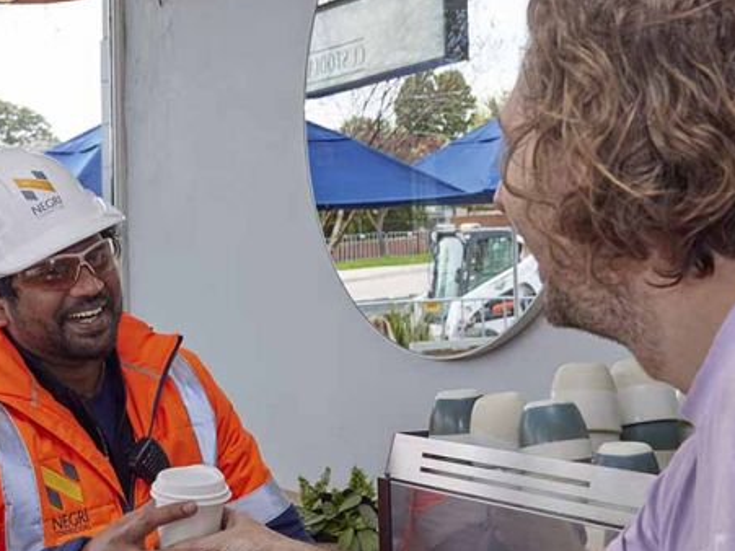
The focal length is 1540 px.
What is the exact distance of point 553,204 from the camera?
127 cm

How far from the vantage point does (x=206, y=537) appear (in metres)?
1.92

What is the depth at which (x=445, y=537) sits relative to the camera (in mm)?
2048

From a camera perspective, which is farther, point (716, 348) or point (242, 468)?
point (242, 468)

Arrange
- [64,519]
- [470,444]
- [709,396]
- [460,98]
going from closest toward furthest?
[709,396]
[470,444]
[64,519]
[460,98]

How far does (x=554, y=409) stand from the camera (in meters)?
2.23

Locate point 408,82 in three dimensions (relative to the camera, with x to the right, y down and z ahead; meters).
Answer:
(0.10, -0.50, 4.06)

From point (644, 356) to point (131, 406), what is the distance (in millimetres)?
1525

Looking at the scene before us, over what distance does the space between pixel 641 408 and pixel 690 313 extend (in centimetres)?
122

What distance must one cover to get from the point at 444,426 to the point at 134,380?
56cm

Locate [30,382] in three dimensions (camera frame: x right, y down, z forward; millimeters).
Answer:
(-558, 176, 2504)

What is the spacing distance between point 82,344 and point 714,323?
59.8 inches

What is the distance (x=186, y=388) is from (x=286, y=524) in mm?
308

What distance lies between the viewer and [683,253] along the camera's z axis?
1.24 metres

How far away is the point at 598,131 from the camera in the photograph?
1.22 metres

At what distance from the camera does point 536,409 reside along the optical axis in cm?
224

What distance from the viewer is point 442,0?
12.8 feet

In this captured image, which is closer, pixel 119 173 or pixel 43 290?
pixel 43 290

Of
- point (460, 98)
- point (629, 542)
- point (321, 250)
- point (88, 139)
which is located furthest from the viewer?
point (88, 139)

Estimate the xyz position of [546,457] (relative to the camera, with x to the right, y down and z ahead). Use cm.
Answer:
(23, 23, 196)

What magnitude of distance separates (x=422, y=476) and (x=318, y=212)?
2.50 m

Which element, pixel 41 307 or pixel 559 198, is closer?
pixel 559 198

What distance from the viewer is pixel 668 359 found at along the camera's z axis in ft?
4.18
